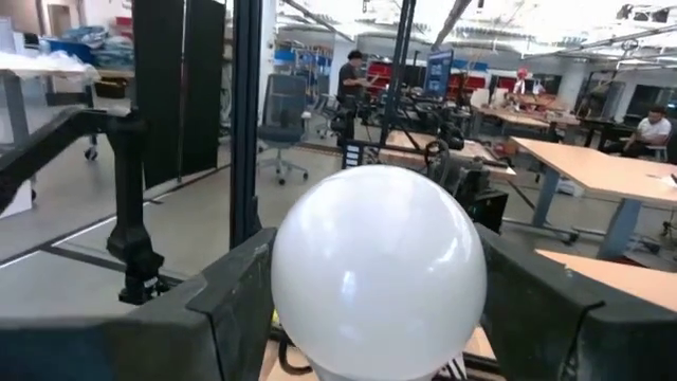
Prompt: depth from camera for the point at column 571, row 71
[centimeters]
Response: About 458cm

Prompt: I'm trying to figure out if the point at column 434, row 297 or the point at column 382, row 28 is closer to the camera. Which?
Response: The point at column 434, row 297

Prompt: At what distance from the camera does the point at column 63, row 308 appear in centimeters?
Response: About 157cm

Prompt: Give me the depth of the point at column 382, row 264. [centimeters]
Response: About 8cm

